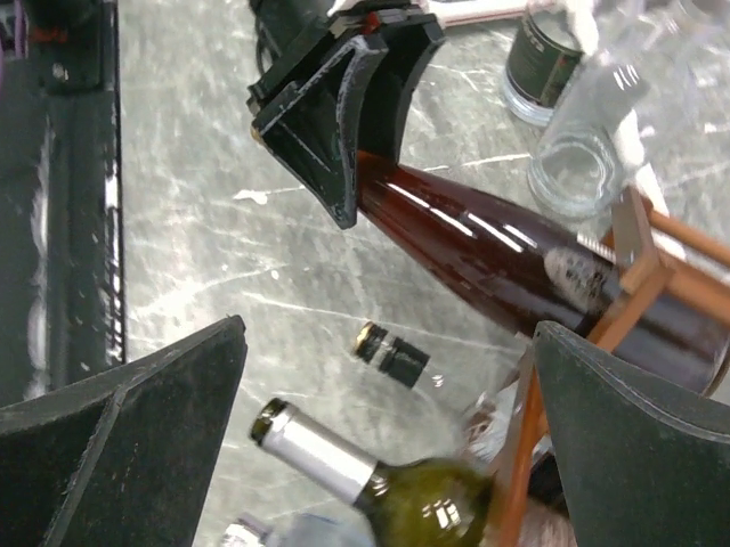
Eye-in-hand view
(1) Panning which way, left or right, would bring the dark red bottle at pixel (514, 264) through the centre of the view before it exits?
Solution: Right
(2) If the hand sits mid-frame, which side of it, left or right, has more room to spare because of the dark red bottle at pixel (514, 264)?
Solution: Left
